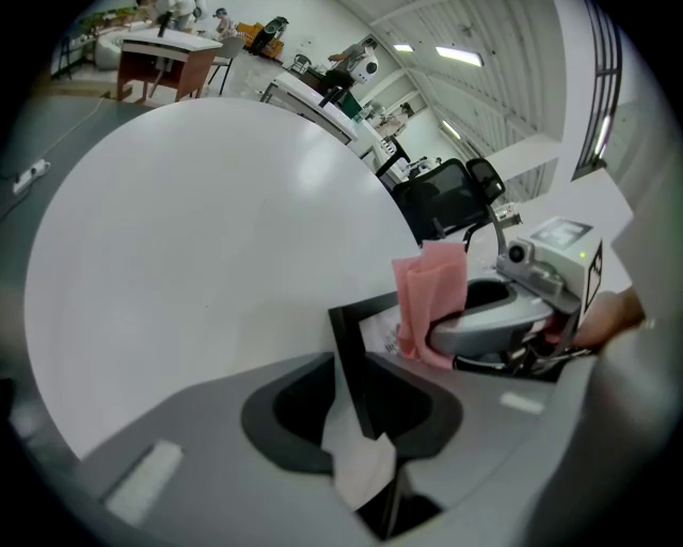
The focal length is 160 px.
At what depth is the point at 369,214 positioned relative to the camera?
23.3cm

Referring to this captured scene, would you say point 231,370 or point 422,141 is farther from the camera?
point 422,141

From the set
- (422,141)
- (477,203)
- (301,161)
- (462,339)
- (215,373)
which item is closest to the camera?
(215,373)

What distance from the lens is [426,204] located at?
1.058 meters

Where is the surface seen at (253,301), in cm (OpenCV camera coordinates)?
(-5.5, 1.8, 8.7)

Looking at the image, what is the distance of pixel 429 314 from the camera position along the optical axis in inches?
4.05

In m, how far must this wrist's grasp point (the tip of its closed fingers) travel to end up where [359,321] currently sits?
0.022

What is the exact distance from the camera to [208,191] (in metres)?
0.082

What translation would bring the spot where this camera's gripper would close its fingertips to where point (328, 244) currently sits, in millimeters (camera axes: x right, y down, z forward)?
(-24, -80, 39)

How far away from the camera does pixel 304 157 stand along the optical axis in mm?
165

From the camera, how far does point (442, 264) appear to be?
9.4cm

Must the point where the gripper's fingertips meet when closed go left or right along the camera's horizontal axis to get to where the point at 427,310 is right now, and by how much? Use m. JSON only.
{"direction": "right", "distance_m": 0.047}

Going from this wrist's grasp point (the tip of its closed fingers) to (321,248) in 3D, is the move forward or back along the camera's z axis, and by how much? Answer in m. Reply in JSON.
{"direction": "forward", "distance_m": 0.031}

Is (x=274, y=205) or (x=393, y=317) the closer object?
(x=274, y=205)

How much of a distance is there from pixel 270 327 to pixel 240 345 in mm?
20

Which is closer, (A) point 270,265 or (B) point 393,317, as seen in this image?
(A) point 270,265

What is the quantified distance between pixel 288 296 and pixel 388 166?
1.192 m

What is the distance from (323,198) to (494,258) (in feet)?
4.597

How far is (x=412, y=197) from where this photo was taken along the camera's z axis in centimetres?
109.5

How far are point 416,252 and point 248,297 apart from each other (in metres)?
0.352

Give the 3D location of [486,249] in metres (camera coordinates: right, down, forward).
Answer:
(1.042, -0.167, 0.965)

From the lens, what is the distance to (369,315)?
0.139 m

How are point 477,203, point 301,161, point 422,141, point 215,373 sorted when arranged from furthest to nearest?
point 422,141 → point 477,203 → point 301,161 → point 215,373

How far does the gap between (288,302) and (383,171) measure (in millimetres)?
1212

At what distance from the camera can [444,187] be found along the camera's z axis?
3.295 ft

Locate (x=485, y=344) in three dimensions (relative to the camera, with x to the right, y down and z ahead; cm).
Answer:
(9.7, 5.1, 8.6)

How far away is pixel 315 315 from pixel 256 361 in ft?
0.165
